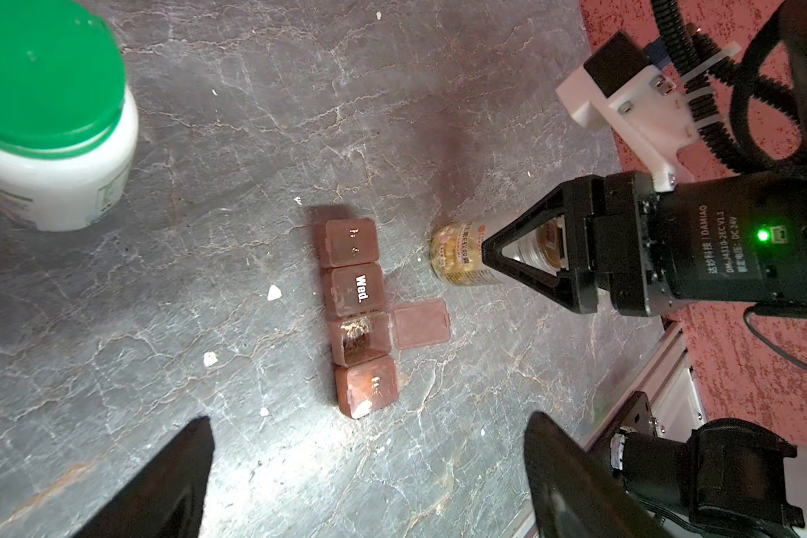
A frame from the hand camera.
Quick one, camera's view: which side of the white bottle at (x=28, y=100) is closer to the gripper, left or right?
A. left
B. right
B.
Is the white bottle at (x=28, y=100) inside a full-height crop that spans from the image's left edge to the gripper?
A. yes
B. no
A.
